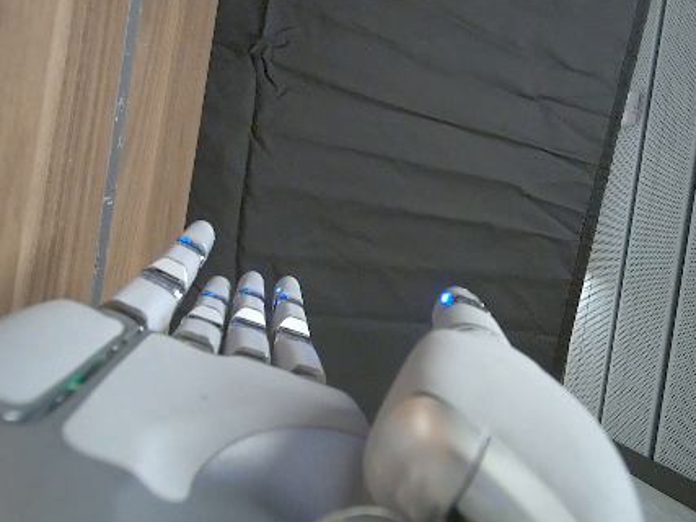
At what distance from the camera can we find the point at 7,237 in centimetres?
14.8

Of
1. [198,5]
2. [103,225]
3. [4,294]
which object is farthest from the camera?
[198,5]

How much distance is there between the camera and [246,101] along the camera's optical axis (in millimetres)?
606

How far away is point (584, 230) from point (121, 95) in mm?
926

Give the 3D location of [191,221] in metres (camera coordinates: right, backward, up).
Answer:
(-0.261, -0.579, 0.061)

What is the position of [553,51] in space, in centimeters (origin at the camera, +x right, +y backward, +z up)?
(42.3, -79.9, 40.2)

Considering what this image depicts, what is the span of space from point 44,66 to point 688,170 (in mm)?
1813

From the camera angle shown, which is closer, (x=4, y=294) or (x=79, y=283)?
(x=4, y=294)

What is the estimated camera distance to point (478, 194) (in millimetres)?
774

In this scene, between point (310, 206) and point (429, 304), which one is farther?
point (429, 304)

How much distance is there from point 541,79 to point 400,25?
0.325 metres

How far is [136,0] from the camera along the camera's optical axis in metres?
0.241

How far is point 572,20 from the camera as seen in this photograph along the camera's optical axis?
0.806 metres

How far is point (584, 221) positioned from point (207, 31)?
2.738 ft

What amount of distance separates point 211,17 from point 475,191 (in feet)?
1.834

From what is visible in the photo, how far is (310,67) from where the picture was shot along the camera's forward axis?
25.31 inches

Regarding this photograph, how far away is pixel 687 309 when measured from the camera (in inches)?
51.78

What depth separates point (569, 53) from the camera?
80.9cm

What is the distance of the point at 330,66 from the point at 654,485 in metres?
1.624

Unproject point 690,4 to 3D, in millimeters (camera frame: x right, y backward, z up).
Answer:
(1237, -1444, 863)

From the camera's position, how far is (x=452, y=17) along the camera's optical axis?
2.406ft

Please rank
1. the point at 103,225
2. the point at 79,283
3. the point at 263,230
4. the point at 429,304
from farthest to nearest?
the point at 429,304 → the point at 263,230 → the point at 103,225 → the point at 79,283

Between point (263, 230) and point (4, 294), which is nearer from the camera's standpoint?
point (4, 294)
